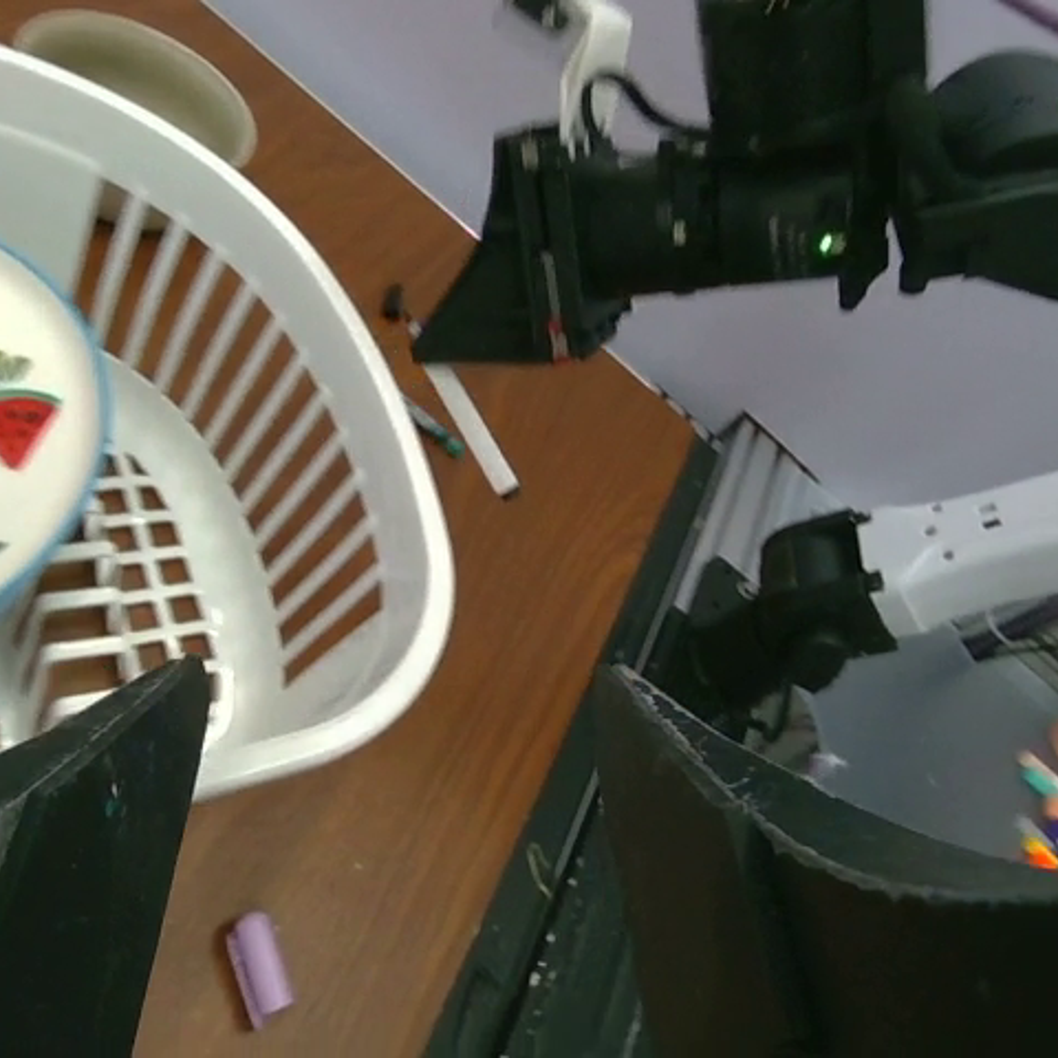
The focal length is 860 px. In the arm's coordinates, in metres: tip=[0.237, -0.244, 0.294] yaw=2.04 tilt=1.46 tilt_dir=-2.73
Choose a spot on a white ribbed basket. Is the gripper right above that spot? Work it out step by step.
White ribbed basket: at (389, 508)
Going straight down, the gripper lands at: (114, 939)
Error right in the image ≈ 0.054 m
Error up in the image ≈ 0.145 m
Image right, in the arm's axes = (cos(yaw), sin(yaw)) = (cos(2.04), sin(2.04)) = (-0.452, 0.892)
Image up, in the arm's axes = (-sin(yaw), cos(yaw)) = (-0.892, -0.452)
Move = error right × image right + error up × image up = 0.054 × (-0.452, 0.892) + 0.145 × (-0.892, -0.452) = (-0.154, -0.017) m
Goal = tip + move = (0.237, -0.244) + (-0.154, -0.017) = (0.083, -0.261) m
Distance to move = √((-0.154)² + (-0.017)²) = 0.155 m
Lined up (within 0.02 m)? 0.155 ≥ 0.02, so no
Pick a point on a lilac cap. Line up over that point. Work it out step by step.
Lilac cap: at (258, 966)
Going straight down, the gripper lands at: (114, 939)
Error right in the image ≈ 0.057 m
Error up in the image ≈ -0.009 m
Image right, in the arm's axes = (cos(yaw), sin(yaw)) = (cos(2.04), sin(2.04)) = (-0.452, 0.892)
Image up, in the arm's axes = (-sin(yaw), cos(yaw)) = (-0.892, -0.452)
Move = error right × image right + error up × image up = 0.057 × (-0.452, 0.892) + (-0.009) × (-0.892, -0.452) = (-0.018, 0.055) m
Goal = tip + move = (0.237, -0.244) + (-0.018, 0.055) = (0.219, -0.189) m
Distance to move = √((-0.018)² + 0.055²) = 0.058 m
Lined up before moving (within 0.02 m)? 0.058 ≥ 0.02, so no
